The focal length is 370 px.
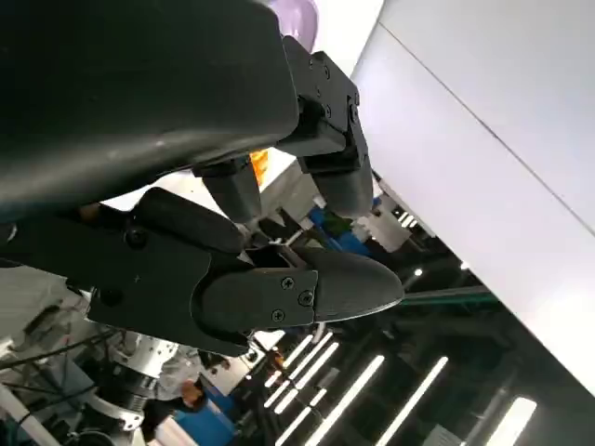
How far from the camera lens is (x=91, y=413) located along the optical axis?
0.421 m

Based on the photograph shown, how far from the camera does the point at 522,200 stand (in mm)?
629

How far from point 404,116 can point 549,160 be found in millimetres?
267

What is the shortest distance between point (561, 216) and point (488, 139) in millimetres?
171

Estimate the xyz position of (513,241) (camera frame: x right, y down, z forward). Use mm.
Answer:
(416, 33, 717)

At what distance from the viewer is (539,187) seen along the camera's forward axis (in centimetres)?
58.6

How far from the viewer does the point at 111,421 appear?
1.379 feet

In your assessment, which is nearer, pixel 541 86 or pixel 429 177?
pixel 541 86

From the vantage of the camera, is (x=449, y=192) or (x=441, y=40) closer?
(x=441, y=40)

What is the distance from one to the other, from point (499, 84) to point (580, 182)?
0.614 feet

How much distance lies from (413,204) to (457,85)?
37.6 cm

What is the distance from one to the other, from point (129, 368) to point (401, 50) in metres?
0.622

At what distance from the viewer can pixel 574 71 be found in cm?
44.3

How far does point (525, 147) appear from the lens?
558mm

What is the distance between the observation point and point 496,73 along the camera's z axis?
515 mm

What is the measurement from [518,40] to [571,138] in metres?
0.154

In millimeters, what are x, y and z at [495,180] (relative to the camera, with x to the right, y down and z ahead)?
(342, -78, 648)

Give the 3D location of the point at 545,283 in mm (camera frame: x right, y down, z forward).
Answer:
(489, 120, 731)

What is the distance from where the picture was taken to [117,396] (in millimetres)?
429

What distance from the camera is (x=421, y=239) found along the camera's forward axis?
4103 millimetres

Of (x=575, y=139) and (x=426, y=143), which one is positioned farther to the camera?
(x=426, y=143)
